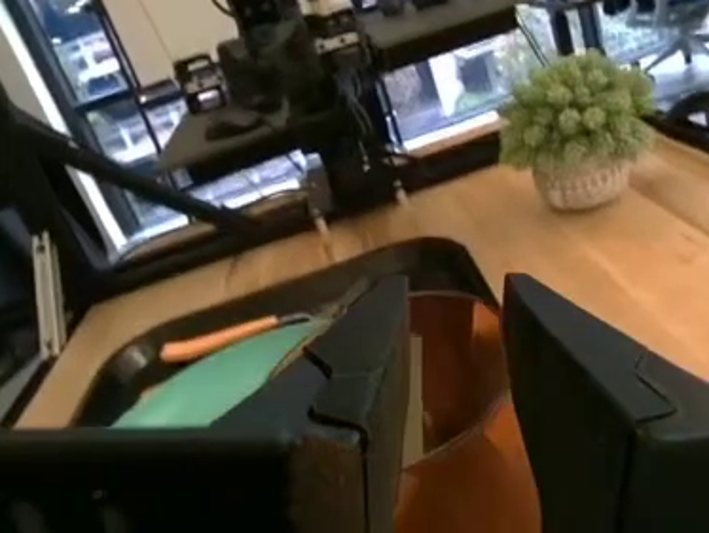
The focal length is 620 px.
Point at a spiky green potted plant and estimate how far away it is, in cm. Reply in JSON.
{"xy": [575, 133], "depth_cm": 55.4}
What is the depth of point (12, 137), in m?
0.695
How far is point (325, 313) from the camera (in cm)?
56.7
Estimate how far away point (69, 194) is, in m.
0.759
